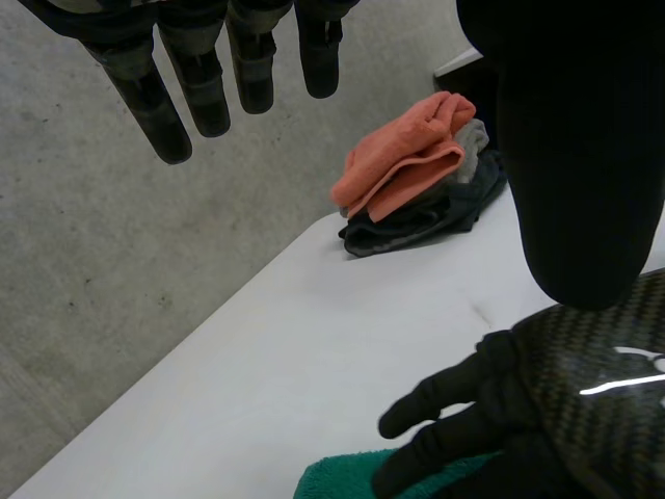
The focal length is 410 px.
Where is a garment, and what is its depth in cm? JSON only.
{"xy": [451, 213], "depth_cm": 54.0}
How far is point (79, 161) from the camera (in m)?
0.61
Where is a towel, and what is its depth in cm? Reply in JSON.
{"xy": [402, 158], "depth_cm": 56.3}
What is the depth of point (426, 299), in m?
0.45
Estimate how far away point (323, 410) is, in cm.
36.6
